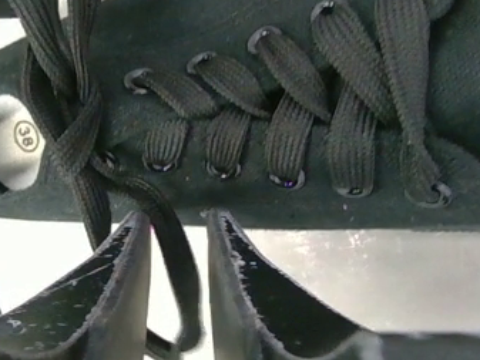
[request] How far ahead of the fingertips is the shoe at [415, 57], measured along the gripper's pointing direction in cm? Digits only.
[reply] 0.7
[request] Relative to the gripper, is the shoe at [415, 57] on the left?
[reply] no
